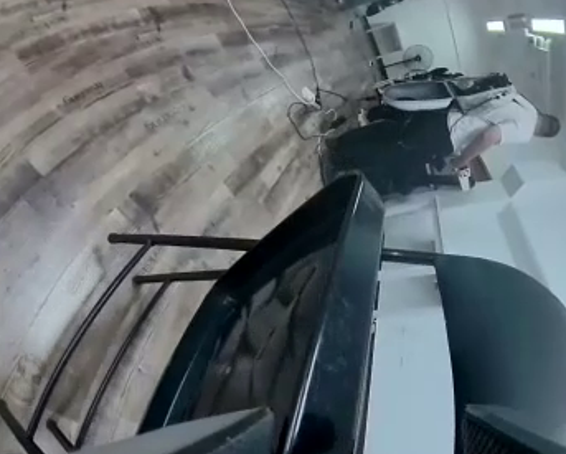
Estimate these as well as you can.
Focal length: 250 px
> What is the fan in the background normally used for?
Blowing air to cool people
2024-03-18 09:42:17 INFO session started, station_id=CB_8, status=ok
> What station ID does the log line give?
CB_8
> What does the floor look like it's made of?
Wood or wood-look planks
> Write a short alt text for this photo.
A sideways view of a black chair up close, with a person in a white top standing at a cluttered surface behind it.
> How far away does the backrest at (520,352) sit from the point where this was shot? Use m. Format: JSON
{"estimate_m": 0.16}
